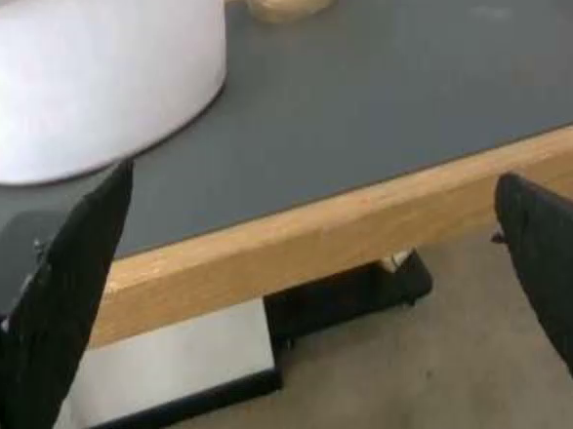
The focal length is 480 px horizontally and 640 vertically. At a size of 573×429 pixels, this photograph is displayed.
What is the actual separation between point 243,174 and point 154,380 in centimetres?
99.7

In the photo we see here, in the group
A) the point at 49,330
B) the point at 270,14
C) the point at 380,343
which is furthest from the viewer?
the point at 380,343

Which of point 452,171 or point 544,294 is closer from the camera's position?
point 544,294

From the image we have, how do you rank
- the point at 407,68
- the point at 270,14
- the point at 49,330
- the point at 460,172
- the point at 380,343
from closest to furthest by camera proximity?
1. the point at 49,330
2. the point at 460,172
3. the point at 407,68
4. the point at 270,14
5. the point at 380,343

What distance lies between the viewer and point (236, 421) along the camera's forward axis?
3.773 feet

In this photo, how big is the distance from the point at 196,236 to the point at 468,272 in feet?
4.086

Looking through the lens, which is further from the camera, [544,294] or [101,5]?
[101,5]

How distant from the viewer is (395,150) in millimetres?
259

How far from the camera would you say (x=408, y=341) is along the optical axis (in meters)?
1.214

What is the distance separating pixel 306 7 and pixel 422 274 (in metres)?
0.970

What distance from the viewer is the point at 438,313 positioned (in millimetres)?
1260

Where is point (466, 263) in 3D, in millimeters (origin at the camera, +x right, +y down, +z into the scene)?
(511, 104, 1375)

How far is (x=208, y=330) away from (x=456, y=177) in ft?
3.161

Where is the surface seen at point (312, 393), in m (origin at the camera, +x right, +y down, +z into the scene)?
(0.063, 0.322, 1.161)

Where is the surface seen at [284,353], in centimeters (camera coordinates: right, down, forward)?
(-0.5, 27.3, 126.9)

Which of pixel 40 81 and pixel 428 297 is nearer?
pixel 40 81

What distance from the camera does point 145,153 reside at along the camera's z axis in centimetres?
30.4

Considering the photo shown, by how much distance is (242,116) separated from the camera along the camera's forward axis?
31.9 cm

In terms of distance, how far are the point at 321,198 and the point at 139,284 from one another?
0.093m

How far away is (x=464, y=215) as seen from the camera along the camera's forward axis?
246 millimetres

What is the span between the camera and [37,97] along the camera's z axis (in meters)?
0.261

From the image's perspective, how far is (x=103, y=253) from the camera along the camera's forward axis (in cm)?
11.4

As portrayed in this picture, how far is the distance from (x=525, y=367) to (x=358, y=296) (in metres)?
0.407
